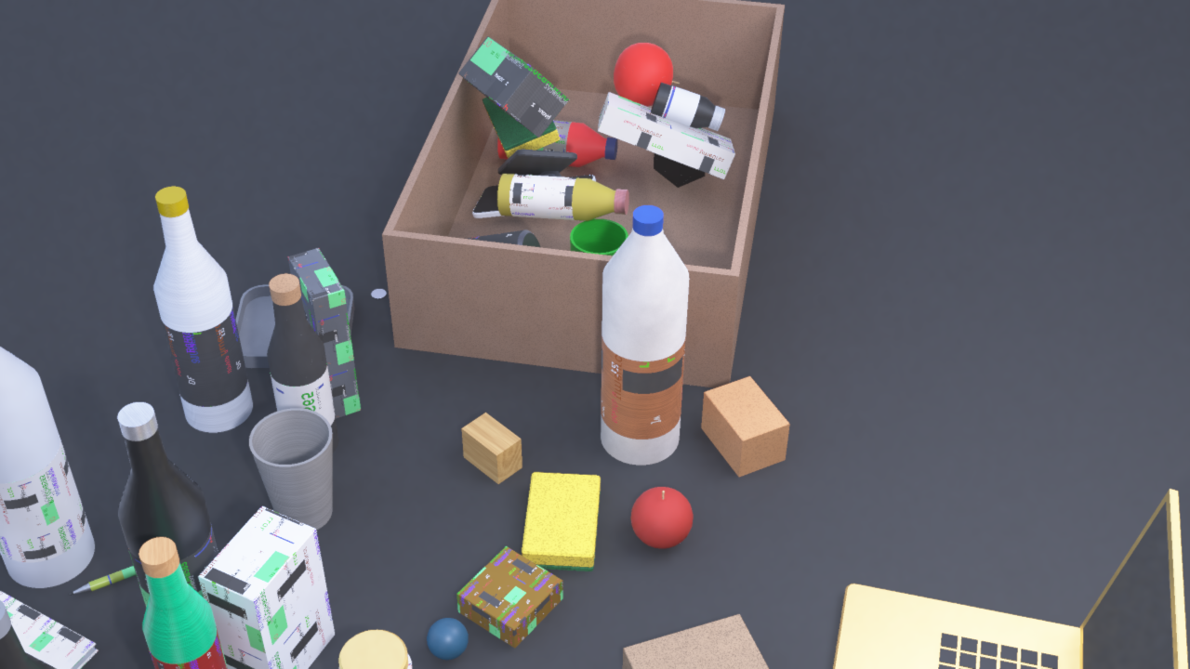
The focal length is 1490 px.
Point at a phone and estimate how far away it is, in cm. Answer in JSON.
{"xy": [536, 162], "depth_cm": 187.9}
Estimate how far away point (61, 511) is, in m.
1.460
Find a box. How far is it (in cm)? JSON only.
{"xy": [328, 325], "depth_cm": 159.7}
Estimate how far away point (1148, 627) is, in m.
1.266
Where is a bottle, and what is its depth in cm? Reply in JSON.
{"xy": [199, 323], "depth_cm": 156.4}
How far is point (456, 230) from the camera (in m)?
1.942
